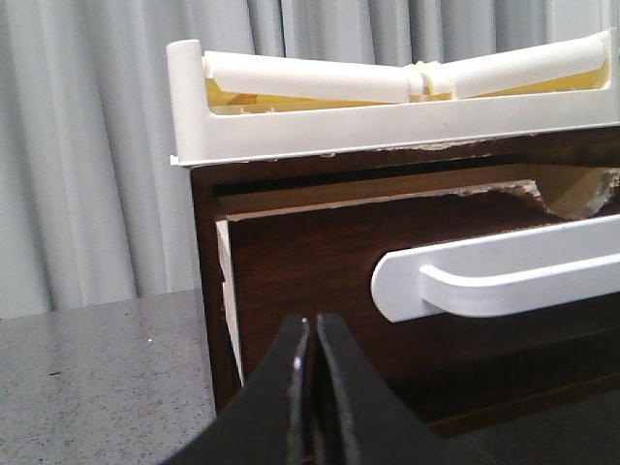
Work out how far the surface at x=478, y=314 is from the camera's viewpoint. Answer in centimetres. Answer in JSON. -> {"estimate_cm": 17.9}
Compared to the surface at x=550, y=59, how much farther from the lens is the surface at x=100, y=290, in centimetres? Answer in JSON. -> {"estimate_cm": 43.2}
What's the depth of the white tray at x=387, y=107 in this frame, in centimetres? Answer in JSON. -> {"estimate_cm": 31.5}
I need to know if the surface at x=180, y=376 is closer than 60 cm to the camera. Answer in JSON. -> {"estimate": true}
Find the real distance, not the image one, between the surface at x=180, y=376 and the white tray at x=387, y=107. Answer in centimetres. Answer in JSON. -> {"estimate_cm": 34.9}
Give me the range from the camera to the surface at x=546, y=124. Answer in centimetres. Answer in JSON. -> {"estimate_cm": 34.8}
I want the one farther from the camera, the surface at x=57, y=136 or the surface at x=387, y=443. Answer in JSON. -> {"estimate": "surface at x=57, y=136"}
